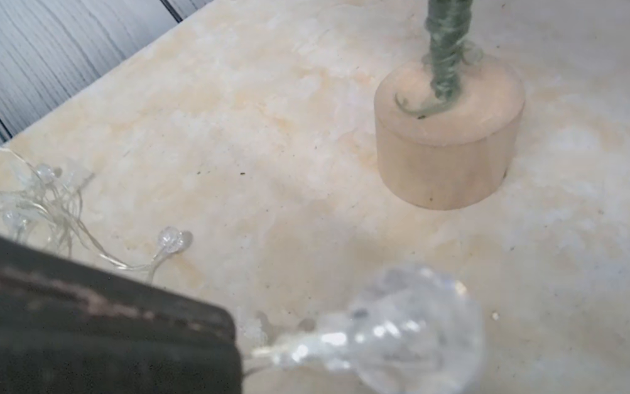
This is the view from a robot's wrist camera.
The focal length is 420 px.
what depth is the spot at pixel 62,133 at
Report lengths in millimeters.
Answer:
385 mm
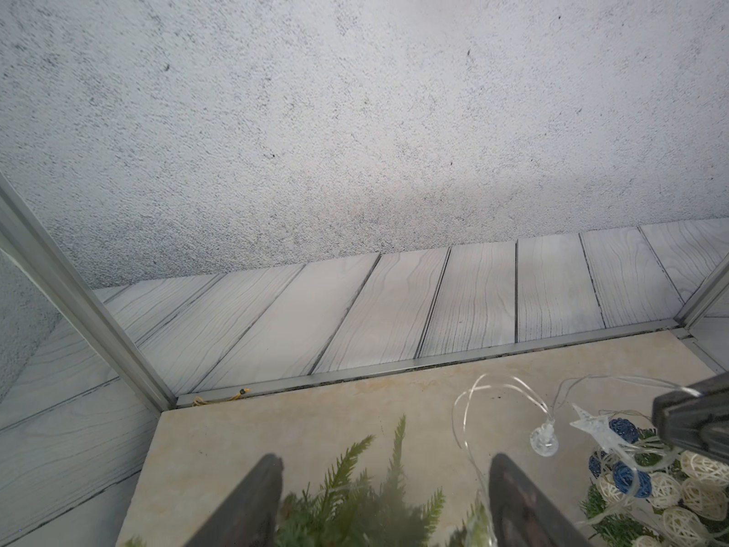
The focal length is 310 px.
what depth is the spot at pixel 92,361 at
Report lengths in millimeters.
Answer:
458 mm
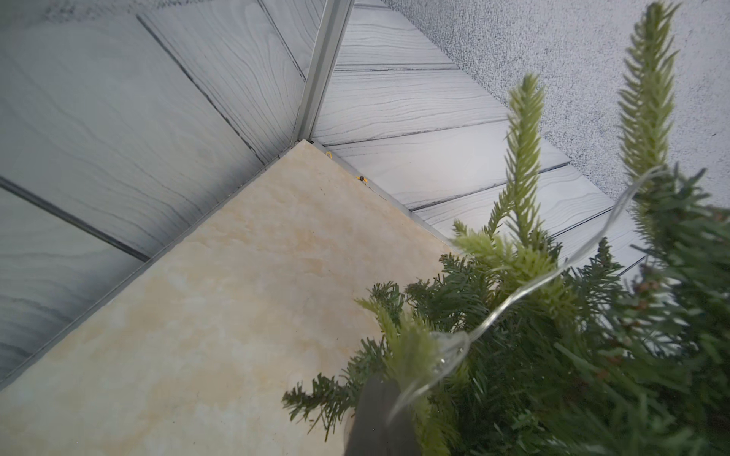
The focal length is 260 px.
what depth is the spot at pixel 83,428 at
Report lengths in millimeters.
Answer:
213 mm
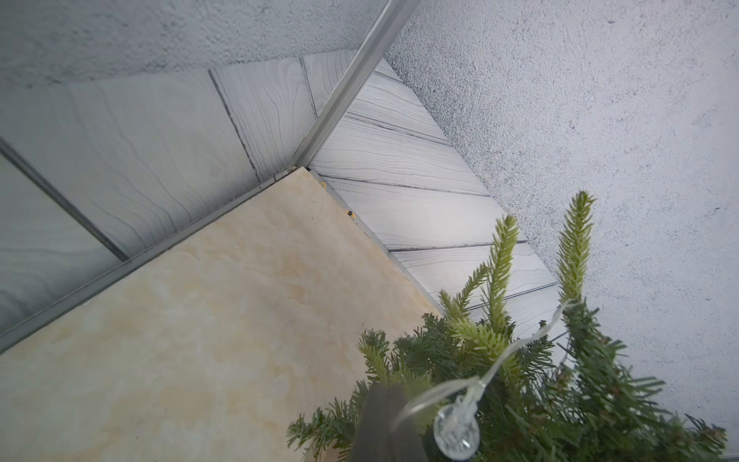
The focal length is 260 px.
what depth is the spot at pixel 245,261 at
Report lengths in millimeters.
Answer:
377 mm
